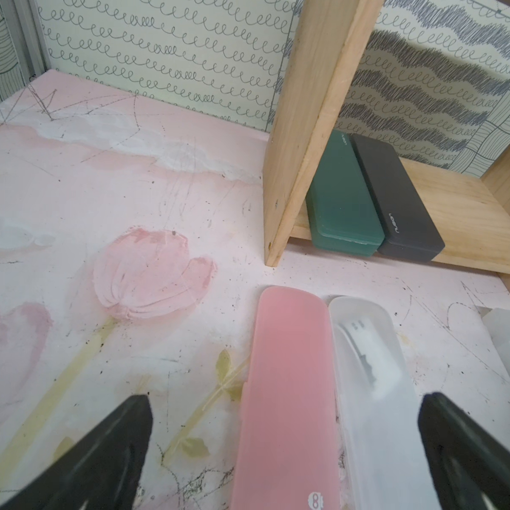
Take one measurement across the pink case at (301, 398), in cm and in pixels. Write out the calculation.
Physical size ≈ 8.0 cm
Endpoints: (242, 398), (335, 398)
Size in pixels = 335 − 242 = 93 px
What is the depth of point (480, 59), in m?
0.49
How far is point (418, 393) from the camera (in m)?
0.29
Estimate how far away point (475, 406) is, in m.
0.30
